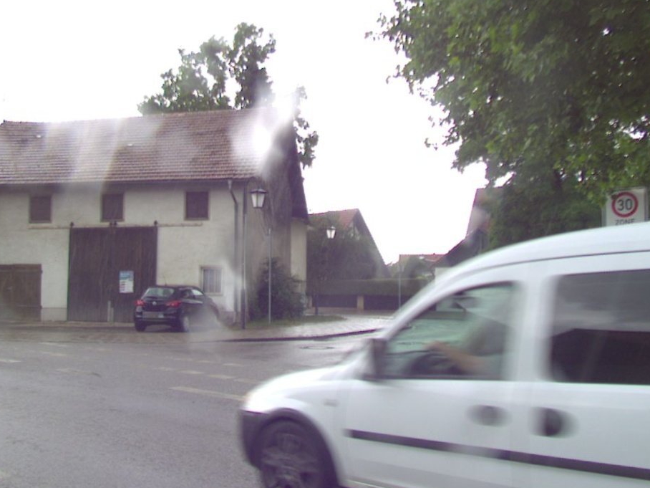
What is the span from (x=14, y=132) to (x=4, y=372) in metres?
24.2

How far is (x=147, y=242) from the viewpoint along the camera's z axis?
2643 cm

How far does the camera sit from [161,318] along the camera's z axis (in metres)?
21.2

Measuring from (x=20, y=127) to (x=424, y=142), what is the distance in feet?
80.8

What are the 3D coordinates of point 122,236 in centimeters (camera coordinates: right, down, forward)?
(-778, -30, 2663)

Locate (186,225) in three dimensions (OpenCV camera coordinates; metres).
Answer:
(-5.22, -0.69, 26.39)

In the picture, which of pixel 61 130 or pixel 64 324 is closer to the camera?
pixel 64 324

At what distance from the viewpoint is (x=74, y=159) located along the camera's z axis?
28.7m

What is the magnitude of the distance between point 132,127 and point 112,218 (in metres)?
6.18

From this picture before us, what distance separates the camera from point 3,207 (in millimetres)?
27410

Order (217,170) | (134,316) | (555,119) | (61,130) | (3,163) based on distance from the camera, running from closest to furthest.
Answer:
(555,119)
(134,316)
(217,170)
(3,163)
(61,130)

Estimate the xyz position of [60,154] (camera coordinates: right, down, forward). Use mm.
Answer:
(-11253, -3708, 29500)

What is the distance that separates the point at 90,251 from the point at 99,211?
1.56 m

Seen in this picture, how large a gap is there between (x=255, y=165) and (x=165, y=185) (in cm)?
342

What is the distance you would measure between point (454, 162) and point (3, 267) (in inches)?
914

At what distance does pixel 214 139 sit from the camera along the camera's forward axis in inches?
1150

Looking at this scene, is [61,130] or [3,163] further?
[61,130]

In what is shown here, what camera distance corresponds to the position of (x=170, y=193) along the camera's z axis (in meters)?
26.6

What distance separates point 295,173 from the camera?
3450 cm

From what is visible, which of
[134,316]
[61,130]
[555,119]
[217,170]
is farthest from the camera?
[61,130]

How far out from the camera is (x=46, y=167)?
92.3 ft

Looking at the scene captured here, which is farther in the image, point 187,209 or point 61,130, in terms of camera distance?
point 61,130

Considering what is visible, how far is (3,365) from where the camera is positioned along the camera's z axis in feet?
40.5
